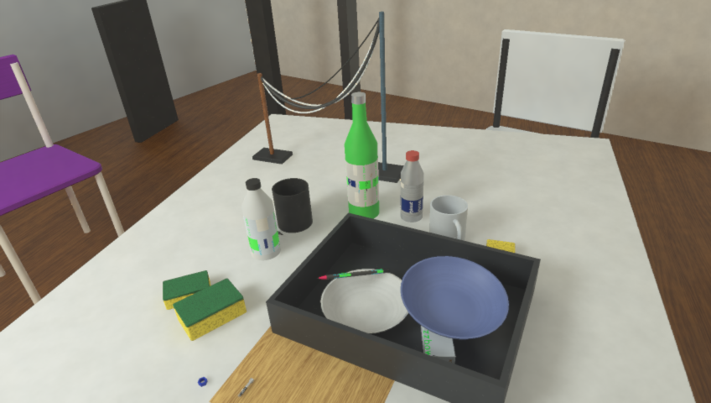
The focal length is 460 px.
Question: i need the depth for the mug at (448, 221)
Options: 153.2 cm | 381.4 cm | 241.8 cm | 97.1 cm
Answer: 97.1 cm

Question: Not the pixel distance, the real one: how far is the bottle at (361, 163) from the pen at (355, 274)?
Options: 27.9 cm | 50.3 cm
Answer: 27.9 cm

Question: If I'm looking through this camera, how far away is the pen at (355, 274)?
Options: 86.4 cm | 46.7 cm
Answer: 86.4 cm

Question: How far back from the lens is the spot at (502, 306)?
Options: 76.3 cm | 41.6 cm | 140.3 cm
Answer: 76.3 cm

Question: Between the spot at (484, 333) and the bottle at (361, 163), which is nearer the lens?
Options: the spot at (484, 333) | the bottle at (361, 163)
Answer: the spot at (484, 333)

Question: Distance between the spot at (322, 301) and the mug at (448, 221) please
Options: 7.7 cm | 3.7 cm | 32.3 cm | 15.7 cm
Answer: 32.3 cm

